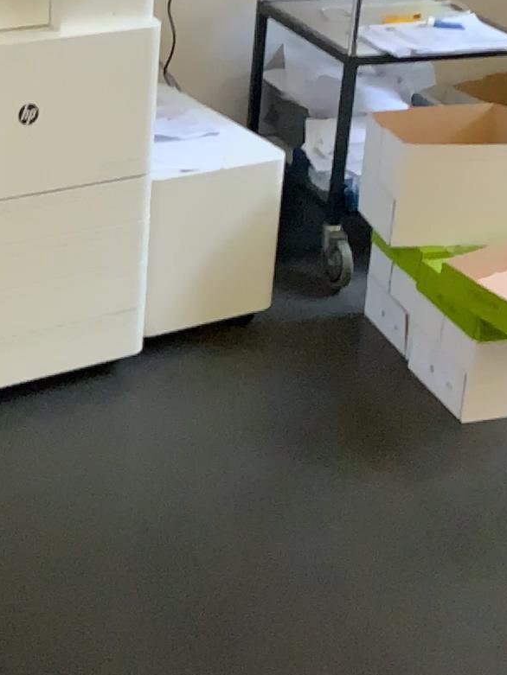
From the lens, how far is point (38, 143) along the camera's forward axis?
99.0 inches

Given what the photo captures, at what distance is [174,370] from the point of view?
9.59 feet

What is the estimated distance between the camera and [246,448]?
2.72 meters

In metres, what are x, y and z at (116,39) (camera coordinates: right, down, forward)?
(-0.25, -0.55, 2.52)

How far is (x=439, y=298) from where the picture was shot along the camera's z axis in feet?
9.46

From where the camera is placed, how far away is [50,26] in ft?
8.02

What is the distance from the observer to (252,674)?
2.17 metres

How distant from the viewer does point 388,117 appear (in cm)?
311

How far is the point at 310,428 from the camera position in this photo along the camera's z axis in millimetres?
2806

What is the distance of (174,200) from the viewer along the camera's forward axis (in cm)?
281
